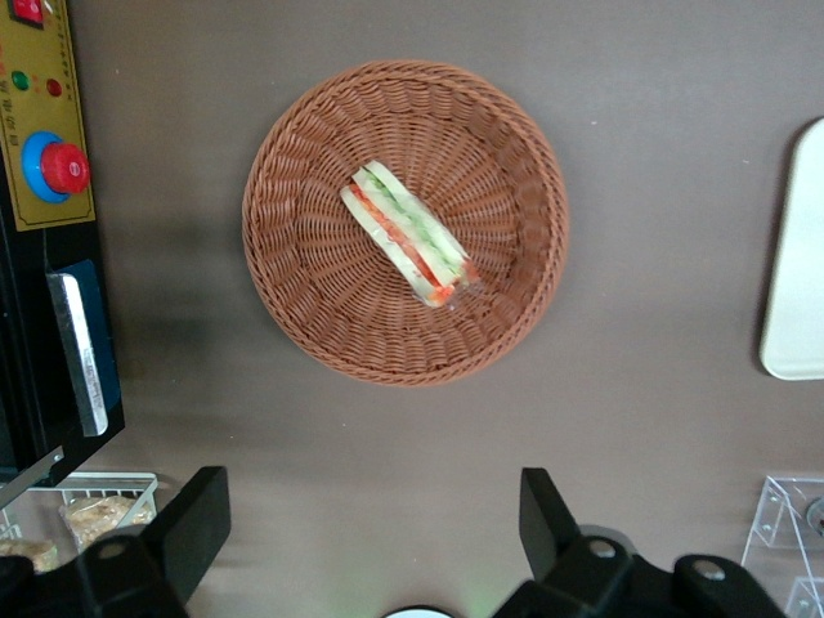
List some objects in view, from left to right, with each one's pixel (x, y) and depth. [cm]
1. white wire basket: [35, 514], 61.3 cm
2. wrapped bread: [43, 554], 52.3 cm
3. black oven: [61, 402], 44.3 cm
4. wrapped bread: [88, 519], 57.9 cm
5. wrapped sandwich: [433, 262], 39.2 cm
6. brown wicker basket: [461, 144], 45.9 cm
7. clear acrylic stand: [784, 547], 61.1 cm
8. white plastic tray: [792, 345], 52.3 cm

